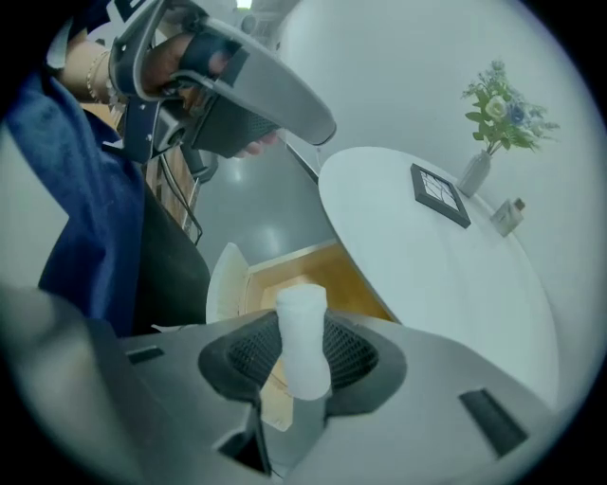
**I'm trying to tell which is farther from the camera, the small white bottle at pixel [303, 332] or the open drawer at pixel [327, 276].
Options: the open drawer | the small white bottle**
the open drawer

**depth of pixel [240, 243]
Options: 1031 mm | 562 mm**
1031 mm

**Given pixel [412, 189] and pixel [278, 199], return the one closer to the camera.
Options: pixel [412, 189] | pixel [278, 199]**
pixel [412, 189]

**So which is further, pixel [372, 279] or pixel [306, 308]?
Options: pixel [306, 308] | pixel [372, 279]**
pixel [372, 279]

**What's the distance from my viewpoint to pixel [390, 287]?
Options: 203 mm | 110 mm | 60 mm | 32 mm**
110 mm

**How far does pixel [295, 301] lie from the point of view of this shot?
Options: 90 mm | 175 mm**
90 mm

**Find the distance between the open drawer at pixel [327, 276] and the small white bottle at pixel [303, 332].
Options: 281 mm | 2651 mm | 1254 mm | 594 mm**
281 mm

